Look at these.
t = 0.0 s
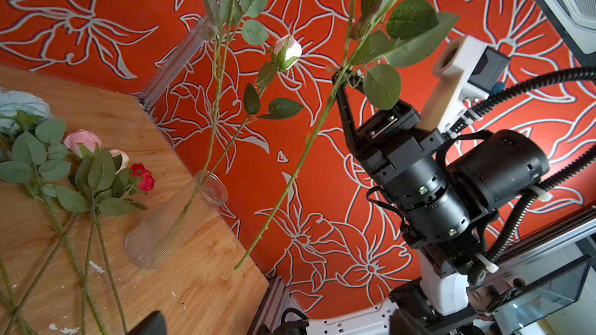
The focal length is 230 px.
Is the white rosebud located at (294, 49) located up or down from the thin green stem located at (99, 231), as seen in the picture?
up
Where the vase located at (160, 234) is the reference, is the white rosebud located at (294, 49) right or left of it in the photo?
right
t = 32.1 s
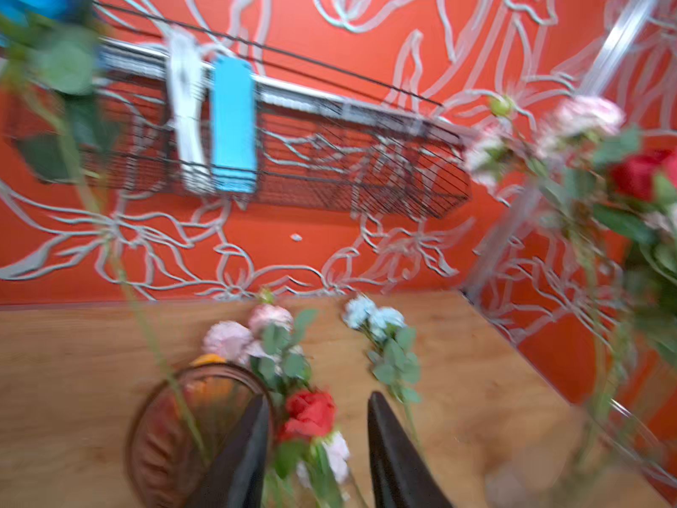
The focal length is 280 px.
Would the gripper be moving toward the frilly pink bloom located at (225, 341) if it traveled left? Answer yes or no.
yes
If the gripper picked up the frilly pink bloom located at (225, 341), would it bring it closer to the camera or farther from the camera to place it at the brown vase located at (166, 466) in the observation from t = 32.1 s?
closer
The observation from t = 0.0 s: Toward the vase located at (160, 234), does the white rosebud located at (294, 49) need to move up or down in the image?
down
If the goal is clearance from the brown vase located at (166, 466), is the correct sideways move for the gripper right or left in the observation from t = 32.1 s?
right
